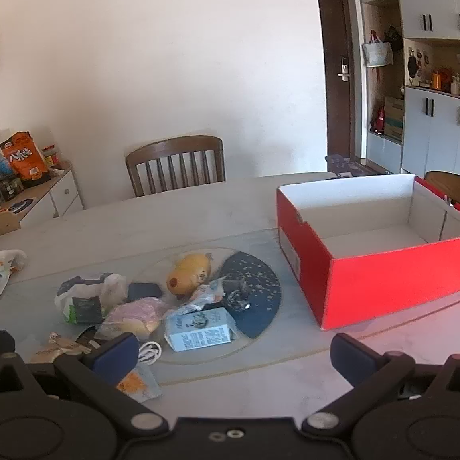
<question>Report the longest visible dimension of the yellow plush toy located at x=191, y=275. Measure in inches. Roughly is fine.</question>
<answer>About 3 inches.</answer>
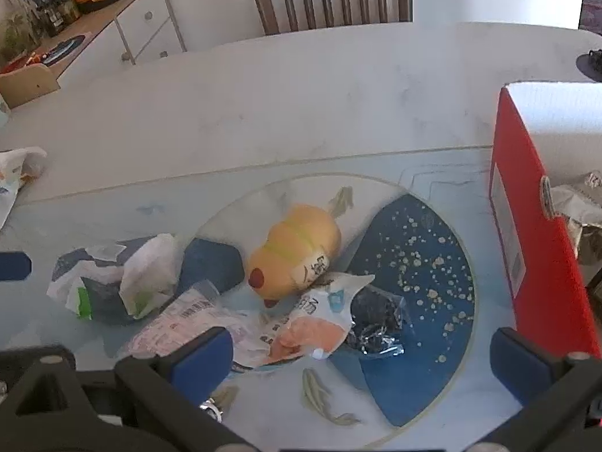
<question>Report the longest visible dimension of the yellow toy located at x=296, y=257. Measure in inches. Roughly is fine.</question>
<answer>About 3 inches.</answer>
